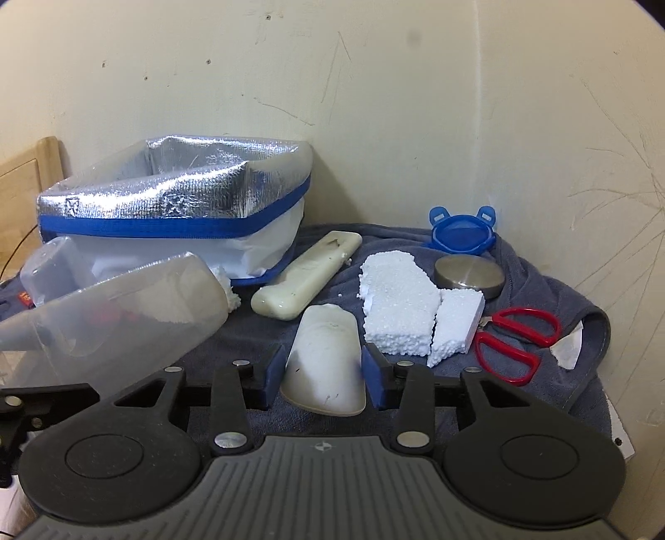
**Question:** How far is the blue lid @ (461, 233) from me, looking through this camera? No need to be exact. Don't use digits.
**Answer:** Forty centimetres

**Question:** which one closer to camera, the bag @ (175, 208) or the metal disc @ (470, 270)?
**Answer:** The bag

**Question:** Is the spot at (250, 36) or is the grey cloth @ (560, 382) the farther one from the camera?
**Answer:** The spot at (250, 36)

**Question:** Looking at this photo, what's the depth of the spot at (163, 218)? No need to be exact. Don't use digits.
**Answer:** Twenty-four centimetres

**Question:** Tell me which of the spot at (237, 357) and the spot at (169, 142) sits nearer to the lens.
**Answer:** The spot at (237, 357)

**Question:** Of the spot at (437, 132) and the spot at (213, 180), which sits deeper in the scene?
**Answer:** The spot at (437, 132)

